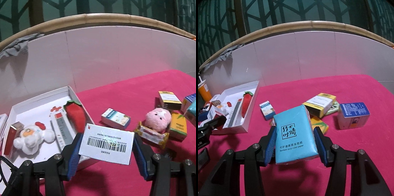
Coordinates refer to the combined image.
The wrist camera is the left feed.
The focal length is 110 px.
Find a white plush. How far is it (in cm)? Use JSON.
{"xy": [32, 138], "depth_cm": 18.3}
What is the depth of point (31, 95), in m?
0.34
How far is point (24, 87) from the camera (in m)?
0.32
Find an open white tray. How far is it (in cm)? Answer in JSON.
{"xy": [40, 100], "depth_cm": 35.4}
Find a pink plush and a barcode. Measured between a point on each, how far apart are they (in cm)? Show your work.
Pink plush: pixel (158, 119), depth ≈ 23.6 cm
Barcode: pixel (107, 143), depth ≈ 9.6 cm
Gap across the image ≈ 11.9 cm
Depth gap = 23.6 - 9.6 = 14.0 cm
Distance = √(gap across the image² + depth gap²) = √(11.9² + 14.0²) = 18.4 cm
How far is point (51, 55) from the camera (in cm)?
31.0
